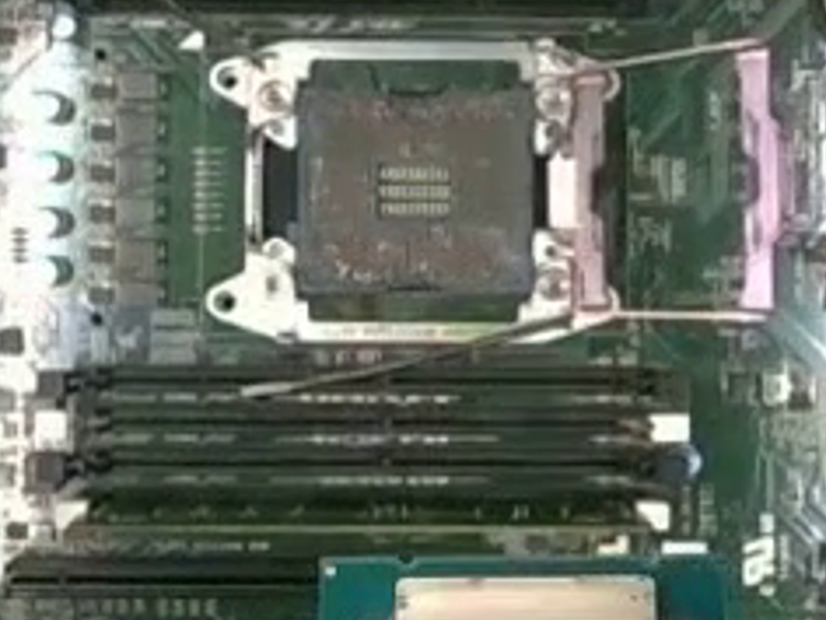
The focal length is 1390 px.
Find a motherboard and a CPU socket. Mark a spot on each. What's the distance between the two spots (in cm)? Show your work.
Motherboard: pixel (232, 211), depth ≈ 35.0 cm
CPU socket: pixel (421, 169), depth ≈ 35.0 cm
Offset across the image ≈ 4.9 cm
Depth offset = 35.0 − 35.0 = 0.0 cm
Distance = √(offset across the image² + depth offset²) = √(4.9² + 0.0²) = 4.9 cm
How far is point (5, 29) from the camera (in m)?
0.35
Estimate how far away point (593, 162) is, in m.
0.35
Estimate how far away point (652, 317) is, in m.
0.35
